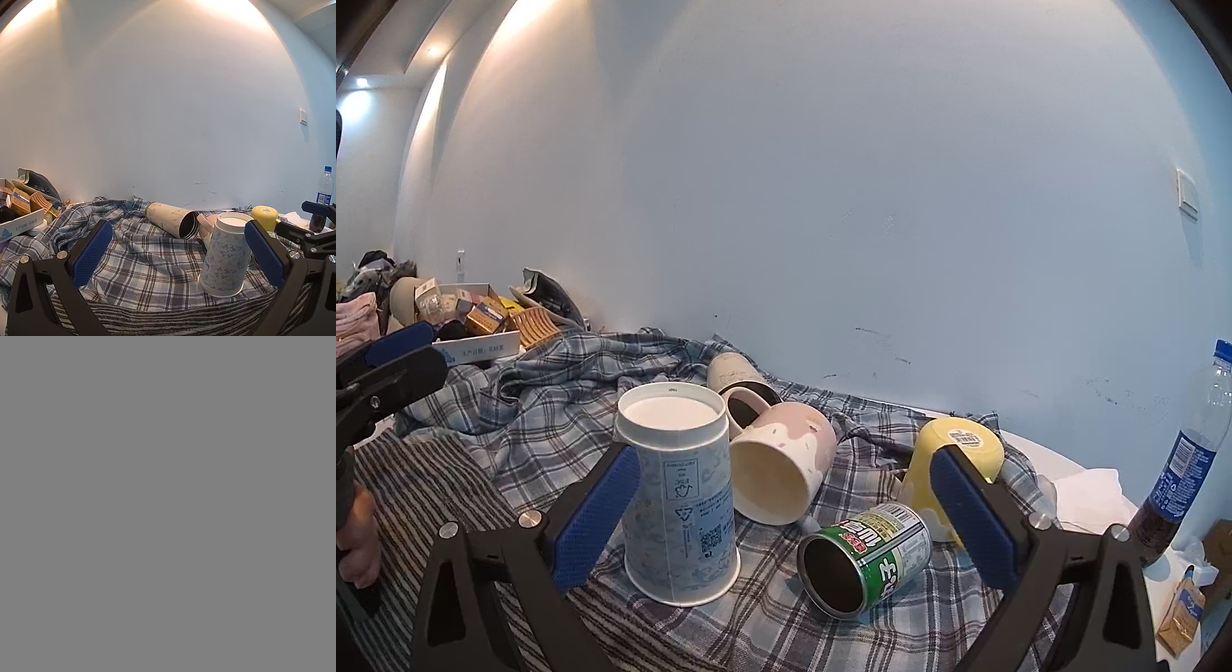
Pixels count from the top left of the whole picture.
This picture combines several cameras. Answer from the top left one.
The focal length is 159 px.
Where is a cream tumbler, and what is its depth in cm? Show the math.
Location: (171, 219)
Endpoints: (168, 233), (175, 206)
Apparent span = sqrt((175 - 168)**2 + (233 - 206)**2) = 28 px
Actual span ~ 7.5 cm
Distance = focal length * actual span / apparent span = 159 * 7.5 / 28 = 42.6 cm
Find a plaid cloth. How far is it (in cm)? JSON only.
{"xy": [137, 258], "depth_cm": 30.3}
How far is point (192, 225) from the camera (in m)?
0.431
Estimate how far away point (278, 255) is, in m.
0.065
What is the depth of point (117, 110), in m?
0.526
